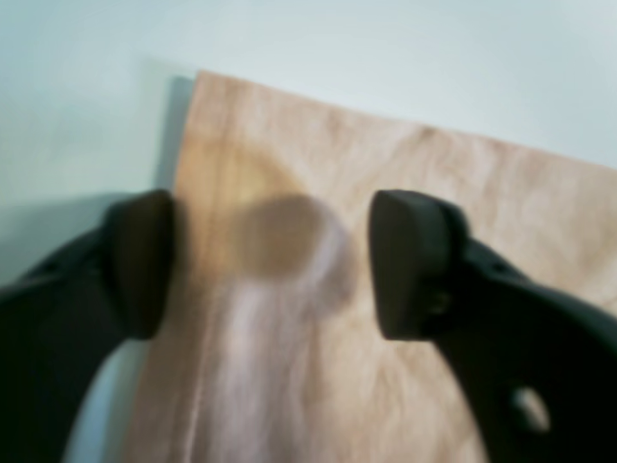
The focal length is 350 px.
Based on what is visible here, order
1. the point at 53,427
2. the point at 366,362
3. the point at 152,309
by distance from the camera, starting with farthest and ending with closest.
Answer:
the point at 366,362 → the point at 152,309 → the point at 53,427

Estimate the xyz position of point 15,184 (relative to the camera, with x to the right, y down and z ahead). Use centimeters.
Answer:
(-9.9, -1.6, 11.1)

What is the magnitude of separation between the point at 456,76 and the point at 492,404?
0.148 meters

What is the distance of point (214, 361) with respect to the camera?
0.114 meters

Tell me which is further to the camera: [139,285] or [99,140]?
[99,140]

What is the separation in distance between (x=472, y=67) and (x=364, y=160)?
0.260 feet

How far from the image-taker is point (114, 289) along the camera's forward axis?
76mm

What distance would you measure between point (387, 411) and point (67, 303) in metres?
0.112

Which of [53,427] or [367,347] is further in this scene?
[367,347]

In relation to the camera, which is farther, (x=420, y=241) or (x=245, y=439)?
(x=245, y=439)

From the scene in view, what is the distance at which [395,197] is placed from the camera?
0.094 meters

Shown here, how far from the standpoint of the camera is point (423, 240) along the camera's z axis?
0.079 m

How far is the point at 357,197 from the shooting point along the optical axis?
0.142m

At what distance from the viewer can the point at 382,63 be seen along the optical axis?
6.39 inches

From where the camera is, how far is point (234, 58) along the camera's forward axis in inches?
5.72

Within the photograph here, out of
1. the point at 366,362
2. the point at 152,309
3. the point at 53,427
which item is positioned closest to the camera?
the point at 53,427

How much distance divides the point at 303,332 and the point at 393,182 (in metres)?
0.071

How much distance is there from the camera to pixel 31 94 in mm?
119

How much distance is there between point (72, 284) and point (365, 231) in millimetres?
102

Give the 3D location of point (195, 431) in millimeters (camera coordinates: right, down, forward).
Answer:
(-36, 64, 108)

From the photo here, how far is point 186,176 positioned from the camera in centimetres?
12.6

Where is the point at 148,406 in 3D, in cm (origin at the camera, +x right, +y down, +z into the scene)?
(-5.1, 5.6, 10.7)
